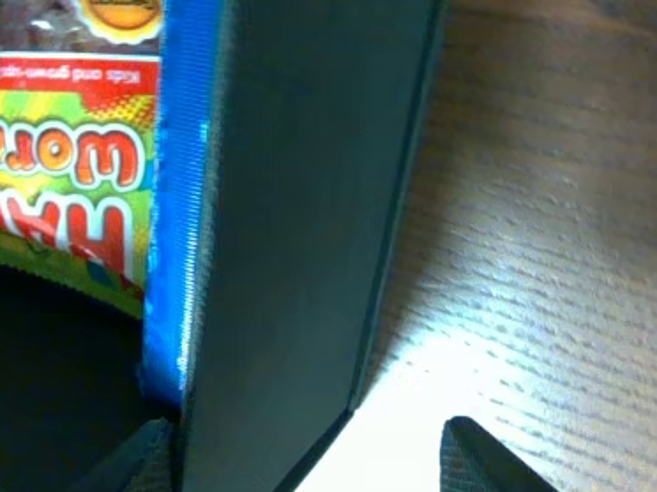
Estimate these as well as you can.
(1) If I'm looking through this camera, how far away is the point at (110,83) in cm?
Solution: 14.4 centimeters
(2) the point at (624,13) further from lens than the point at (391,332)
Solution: No
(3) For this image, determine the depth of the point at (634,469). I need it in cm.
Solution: 13.4 centimeters
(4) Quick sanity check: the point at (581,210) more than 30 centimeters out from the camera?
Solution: No
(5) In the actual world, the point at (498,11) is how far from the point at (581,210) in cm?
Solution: 4.7 centimeters
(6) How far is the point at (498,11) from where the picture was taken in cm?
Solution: 12.5 centimeters
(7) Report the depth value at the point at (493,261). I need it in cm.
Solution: 13.7 centimeters
